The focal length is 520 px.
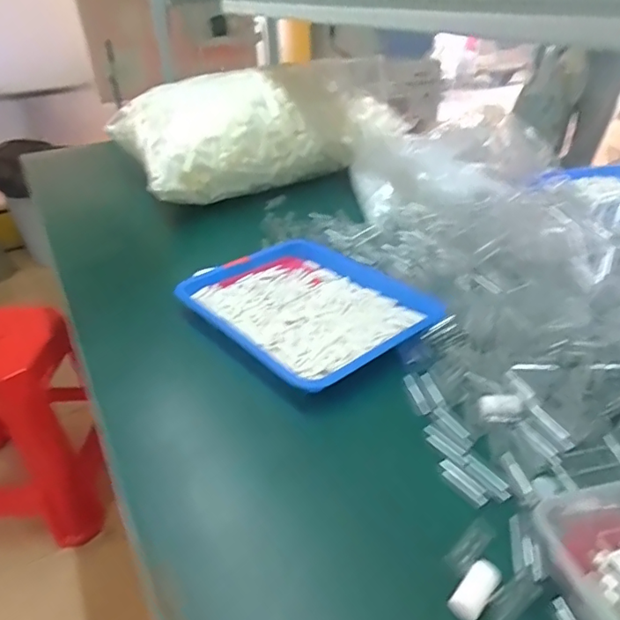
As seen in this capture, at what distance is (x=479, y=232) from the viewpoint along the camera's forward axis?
2.797ft

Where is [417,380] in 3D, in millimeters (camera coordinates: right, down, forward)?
(127, 83, 616)

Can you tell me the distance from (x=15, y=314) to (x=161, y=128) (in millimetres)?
575

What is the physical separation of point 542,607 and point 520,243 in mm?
527

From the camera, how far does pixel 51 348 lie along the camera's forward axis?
3.959 feet

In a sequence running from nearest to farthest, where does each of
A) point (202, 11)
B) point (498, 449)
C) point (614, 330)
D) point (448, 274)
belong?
point (498, 449) → point (614, 330) → point (448, 274) → point (202, 11)

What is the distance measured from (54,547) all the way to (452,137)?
4.277 ft

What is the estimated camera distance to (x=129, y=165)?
1674 mm

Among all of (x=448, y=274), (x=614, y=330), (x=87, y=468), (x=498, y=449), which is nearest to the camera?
(x=498, y=449)

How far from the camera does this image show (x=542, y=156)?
43.65 inches

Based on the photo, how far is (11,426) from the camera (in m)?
1.13

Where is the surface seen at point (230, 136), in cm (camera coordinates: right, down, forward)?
(-16.2, -35.2, 106.8)

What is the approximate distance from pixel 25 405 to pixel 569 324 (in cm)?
105.9

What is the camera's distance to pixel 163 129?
1.08 m

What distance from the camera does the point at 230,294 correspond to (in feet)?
2.64

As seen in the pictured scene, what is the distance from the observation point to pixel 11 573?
120.6 centimetres

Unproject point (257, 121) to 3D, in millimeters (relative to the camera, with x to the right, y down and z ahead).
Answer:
(-113, -405, 1129)

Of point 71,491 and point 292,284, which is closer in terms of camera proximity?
point 292,284

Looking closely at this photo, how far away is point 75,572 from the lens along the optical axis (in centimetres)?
123.8

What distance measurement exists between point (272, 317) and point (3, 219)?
88.70 inches

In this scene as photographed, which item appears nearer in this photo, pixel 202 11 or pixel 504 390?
pixel 504 390

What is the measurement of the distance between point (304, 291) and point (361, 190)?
0.33 m

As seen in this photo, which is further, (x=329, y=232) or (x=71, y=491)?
(x=71, y=491)
